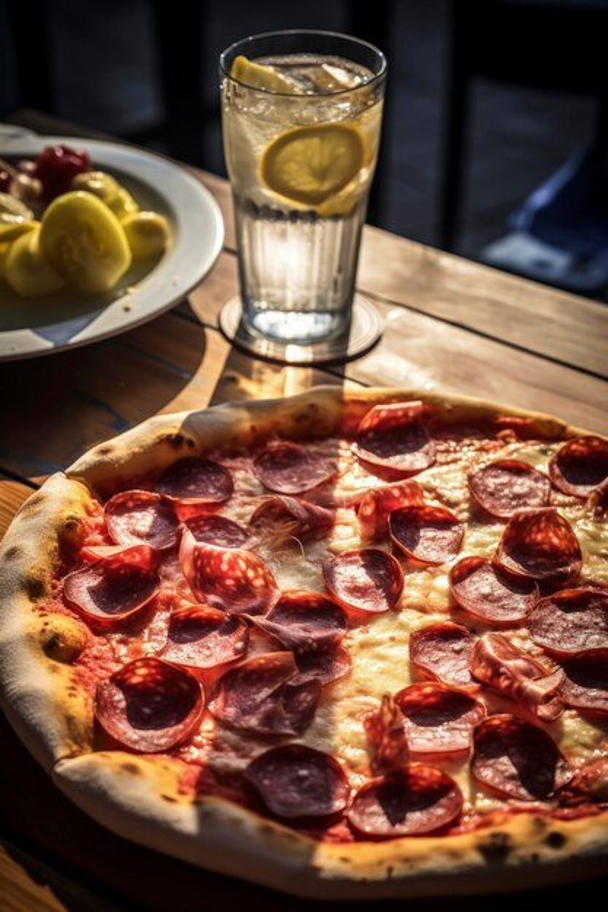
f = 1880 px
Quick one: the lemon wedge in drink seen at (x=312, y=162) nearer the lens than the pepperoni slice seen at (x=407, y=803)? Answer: Nope.
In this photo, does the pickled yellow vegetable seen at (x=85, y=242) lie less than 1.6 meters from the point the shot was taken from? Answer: Yep.
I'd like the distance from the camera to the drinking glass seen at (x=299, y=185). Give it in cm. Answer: 87.1
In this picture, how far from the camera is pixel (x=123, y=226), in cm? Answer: 95.8
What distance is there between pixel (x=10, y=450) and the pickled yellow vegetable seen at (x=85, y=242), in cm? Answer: 11.8
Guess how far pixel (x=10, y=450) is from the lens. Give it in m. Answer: 0.864
